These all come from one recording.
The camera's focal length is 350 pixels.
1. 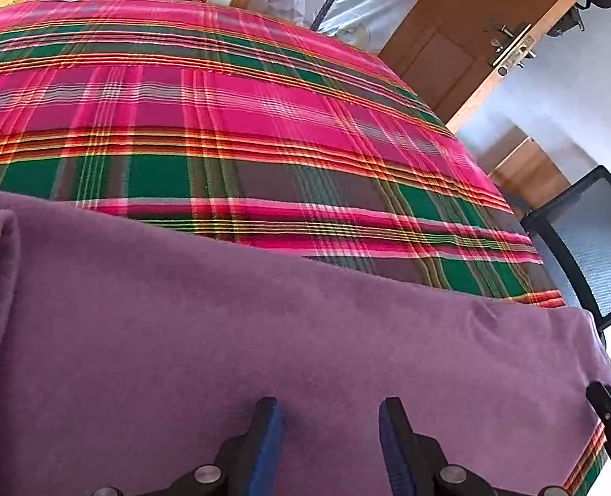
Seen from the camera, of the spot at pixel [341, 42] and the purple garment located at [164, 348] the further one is the spot at pixel [341, 42].
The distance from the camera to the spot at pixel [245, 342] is 13 cm.
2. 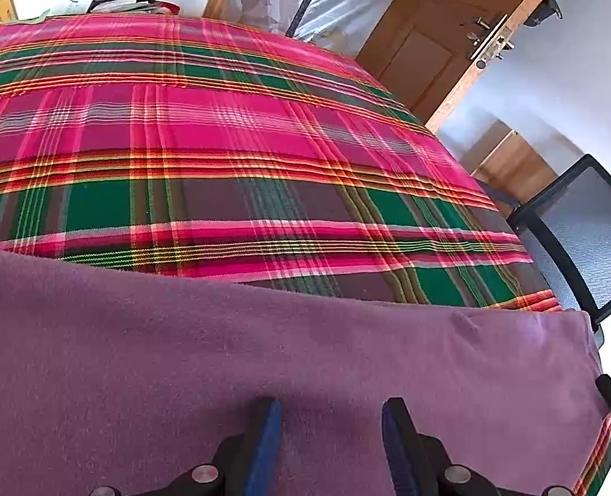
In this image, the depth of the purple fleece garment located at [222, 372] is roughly 12 cm.
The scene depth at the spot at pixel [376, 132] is 36 cm.
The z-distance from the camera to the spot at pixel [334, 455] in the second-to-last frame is 11 cm.
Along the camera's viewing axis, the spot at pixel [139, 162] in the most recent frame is 19 cm out.
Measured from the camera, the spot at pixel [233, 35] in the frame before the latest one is 38 cm away.
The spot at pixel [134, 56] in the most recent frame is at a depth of 29 cm.
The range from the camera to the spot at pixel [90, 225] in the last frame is 15 cm.
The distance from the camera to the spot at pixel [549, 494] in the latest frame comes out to 5 cm.
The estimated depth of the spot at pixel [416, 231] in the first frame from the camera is 25 cm.
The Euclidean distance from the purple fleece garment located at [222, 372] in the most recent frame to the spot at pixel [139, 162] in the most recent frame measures 14 cm.
